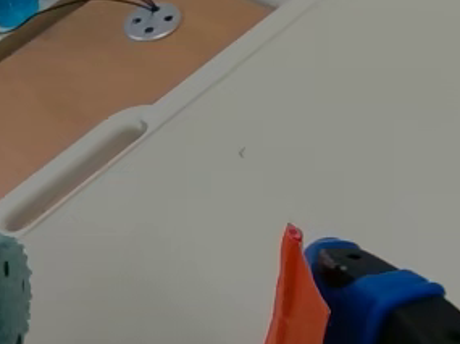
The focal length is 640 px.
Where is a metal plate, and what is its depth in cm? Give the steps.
Pixel: (144, 26)
Edge pixels: (125, 30), (179, 14)
Apparent size = √((179 - 125)² + (30 - 14)²) = 56 px
Actual size ≈ 7.3 cm
Distance = focal length × actual size / apparent size = 640 × 7.3 / 56 = 83.4 cm
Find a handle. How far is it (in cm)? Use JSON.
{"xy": [91, 155], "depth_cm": 38.9}
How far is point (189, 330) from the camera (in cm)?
30.2
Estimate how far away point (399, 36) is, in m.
0.392
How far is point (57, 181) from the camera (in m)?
0.381
